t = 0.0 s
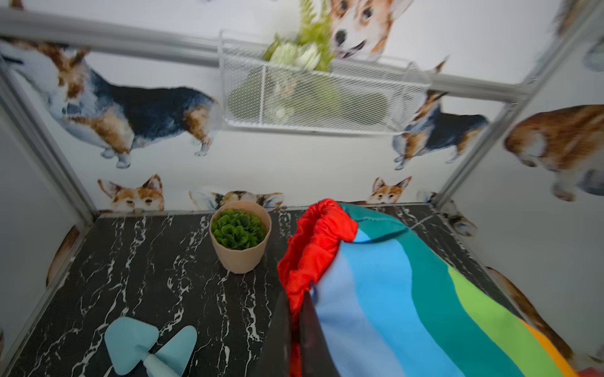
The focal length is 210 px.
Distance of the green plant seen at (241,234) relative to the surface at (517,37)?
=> 75.9 cm
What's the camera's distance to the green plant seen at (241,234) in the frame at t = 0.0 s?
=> 45.7 cm
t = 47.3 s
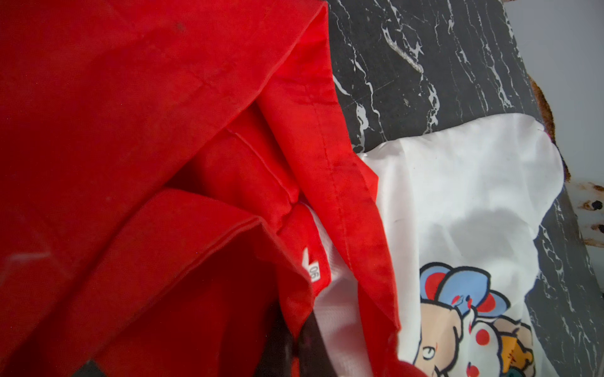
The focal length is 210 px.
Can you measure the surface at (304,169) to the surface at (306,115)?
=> 3.1 cm
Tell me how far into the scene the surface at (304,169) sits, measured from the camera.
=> 12.1 cm
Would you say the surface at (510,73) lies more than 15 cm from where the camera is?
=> Yes
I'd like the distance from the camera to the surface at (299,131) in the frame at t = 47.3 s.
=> 12.0 cm
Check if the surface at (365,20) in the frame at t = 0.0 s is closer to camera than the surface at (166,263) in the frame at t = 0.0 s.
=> Yes
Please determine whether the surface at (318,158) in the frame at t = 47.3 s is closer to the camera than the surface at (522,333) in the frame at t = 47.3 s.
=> Yes
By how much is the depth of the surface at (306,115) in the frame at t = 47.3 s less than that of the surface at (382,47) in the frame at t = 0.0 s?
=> 31.9 cm
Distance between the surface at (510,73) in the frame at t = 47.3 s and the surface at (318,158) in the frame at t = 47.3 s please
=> 37.5 cm
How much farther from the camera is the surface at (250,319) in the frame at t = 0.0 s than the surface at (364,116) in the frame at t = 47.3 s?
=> 27.3 cm
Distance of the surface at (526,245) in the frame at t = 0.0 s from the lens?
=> 59.6 cm
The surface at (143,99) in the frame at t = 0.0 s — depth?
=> 42.9 cm
